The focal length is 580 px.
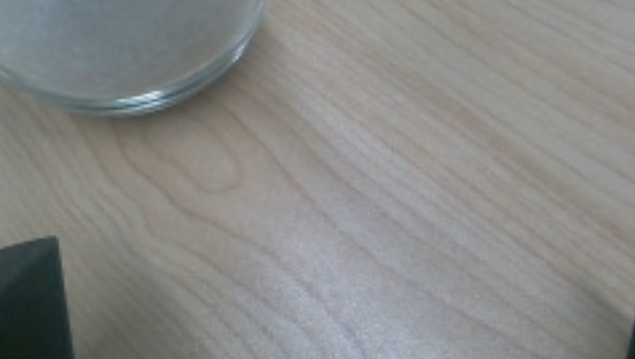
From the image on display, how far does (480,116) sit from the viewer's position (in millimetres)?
160

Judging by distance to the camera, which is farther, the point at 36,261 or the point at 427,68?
the point at 427,68

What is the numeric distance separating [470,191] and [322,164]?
38mm

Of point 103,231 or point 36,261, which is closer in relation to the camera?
point 36,261

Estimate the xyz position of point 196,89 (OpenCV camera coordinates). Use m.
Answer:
(-0.031, -0.023, 0.152)

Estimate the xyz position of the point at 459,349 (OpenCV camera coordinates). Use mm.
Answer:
(31, 37, 127)

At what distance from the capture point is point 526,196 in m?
0.148

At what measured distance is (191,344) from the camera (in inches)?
4.93

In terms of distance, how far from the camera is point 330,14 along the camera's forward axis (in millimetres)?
178

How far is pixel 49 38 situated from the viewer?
0.125 meters

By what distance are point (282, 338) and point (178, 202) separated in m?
0.043

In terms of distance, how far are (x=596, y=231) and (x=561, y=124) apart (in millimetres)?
32

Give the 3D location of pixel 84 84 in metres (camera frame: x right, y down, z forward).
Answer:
(-0.056, -0.023, 0.139)

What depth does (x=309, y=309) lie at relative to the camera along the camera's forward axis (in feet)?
0.427

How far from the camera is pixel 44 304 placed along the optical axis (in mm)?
83

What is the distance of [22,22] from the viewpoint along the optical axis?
12.2 cm

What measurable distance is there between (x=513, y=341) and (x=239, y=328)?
0.061 m

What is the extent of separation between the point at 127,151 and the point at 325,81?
57 mm

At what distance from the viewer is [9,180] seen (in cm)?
14.4

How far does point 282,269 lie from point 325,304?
0.013 metres

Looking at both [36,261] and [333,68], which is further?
[333,68]
